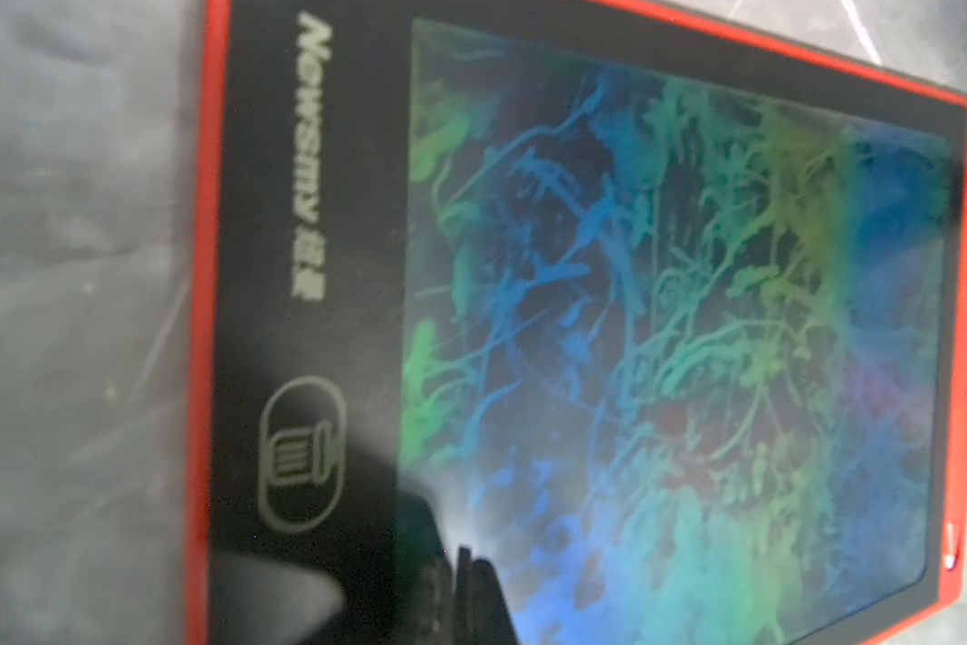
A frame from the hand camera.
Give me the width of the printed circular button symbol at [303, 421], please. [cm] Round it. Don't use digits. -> One centimetre
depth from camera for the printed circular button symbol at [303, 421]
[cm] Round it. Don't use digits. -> Eight centimetres
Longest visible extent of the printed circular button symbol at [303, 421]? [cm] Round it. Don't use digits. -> Two centimetres
